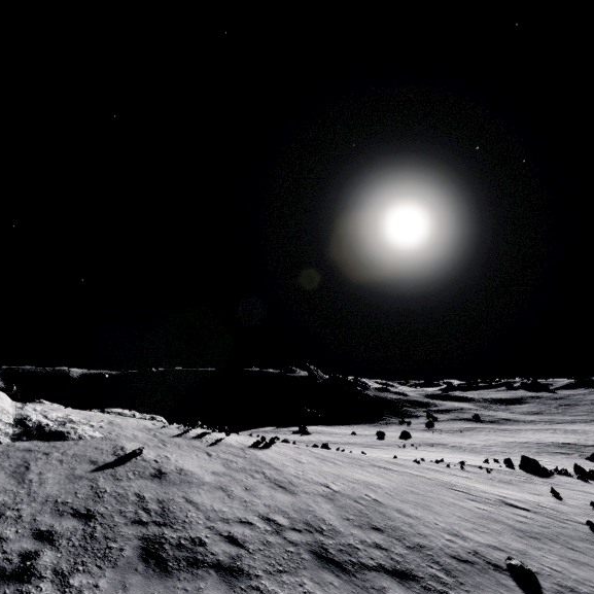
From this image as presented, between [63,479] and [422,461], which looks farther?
[422,461]

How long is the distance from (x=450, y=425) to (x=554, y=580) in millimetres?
72474

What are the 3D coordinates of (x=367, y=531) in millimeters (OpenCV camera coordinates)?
(2078, 7159, 10129)

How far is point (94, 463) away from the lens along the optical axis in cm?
1094

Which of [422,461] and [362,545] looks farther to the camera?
[422,461]

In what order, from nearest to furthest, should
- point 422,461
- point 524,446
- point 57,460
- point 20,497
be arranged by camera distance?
point 20,497, point 57,460, point 422,461, point 524,446

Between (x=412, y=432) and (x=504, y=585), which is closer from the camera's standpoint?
(x=504, y=585)

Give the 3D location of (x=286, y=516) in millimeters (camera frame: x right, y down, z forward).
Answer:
(-355, 6739, 10092)

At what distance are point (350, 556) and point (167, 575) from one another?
461cm

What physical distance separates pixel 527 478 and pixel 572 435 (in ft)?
154

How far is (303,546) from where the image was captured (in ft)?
28.4

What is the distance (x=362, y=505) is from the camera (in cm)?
1195

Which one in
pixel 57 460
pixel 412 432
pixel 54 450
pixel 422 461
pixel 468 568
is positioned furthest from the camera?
pixel 412 432

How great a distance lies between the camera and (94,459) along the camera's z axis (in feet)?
36.9

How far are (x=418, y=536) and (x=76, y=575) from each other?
9.25m

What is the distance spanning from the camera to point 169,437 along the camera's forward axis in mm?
15882

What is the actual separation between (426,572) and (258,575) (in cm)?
444

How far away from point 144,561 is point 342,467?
11.7 metres

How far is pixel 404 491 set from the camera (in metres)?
14.5

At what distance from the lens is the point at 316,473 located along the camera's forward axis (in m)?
14.7

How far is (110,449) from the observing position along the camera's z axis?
1252cm

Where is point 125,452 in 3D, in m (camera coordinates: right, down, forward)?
(-6.67, 6.05, 12.45)

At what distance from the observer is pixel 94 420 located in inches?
649
